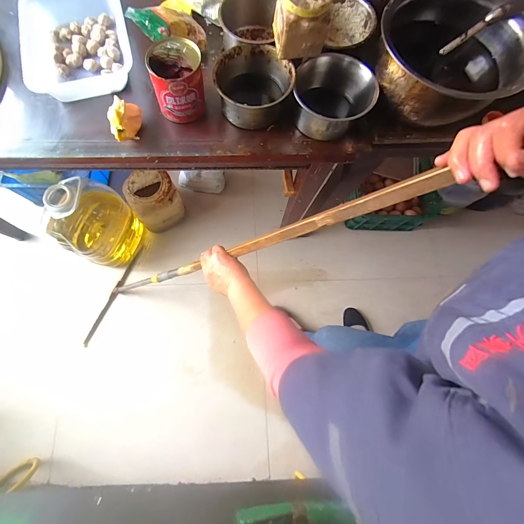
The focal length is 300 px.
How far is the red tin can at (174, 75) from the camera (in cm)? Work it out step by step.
Endpoints: (166, 38), (193, 121)
Actual size ≈ 17.2 cm
Apparent size = √((193 - 166)² + (121 - 38)²) = 87 px
Distance = focal length × actual size / apparent size = 300 × 17.2 / 87 = 59.3 cm
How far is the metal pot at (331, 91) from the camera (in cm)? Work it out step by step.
Endpoints: (334, 52), (334, 140)
Actual size ≈ 17.6 cm
Apparent size = 140 - 52 = 88 px
Distance = focal length × actual size / apparent size = 300 × 17.6 / 88 = 60.0 cm
